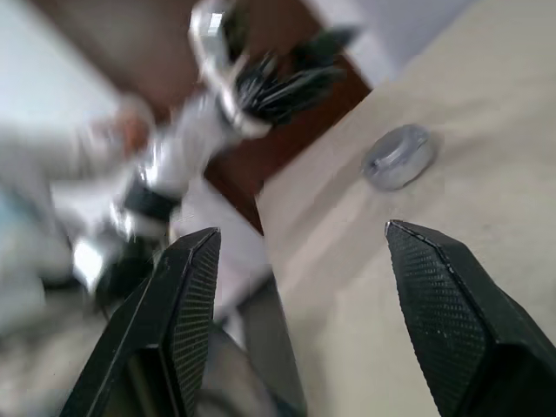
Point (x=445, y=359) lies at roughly 0.072 m from the camera.
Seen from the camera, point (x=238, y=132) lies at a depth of 0.391 m.
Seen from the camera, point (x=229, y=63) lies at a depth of 0.337 m.
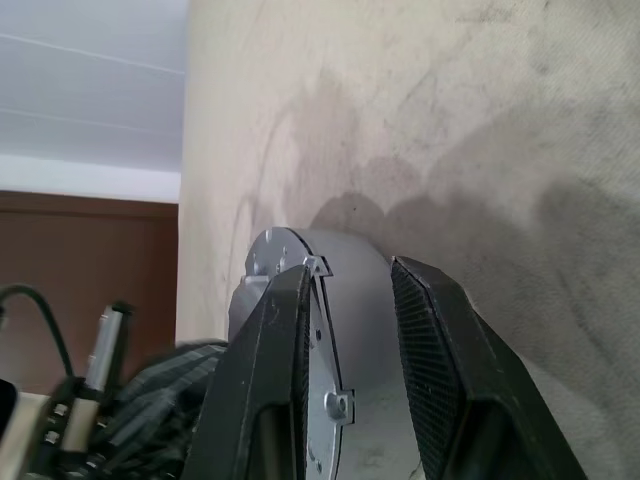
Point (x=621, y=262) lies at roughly 0.072 m from the camera.
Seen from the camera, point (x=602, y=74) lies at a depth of 0.076 m.
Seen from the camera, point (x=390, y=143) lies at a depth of 0.141 m.
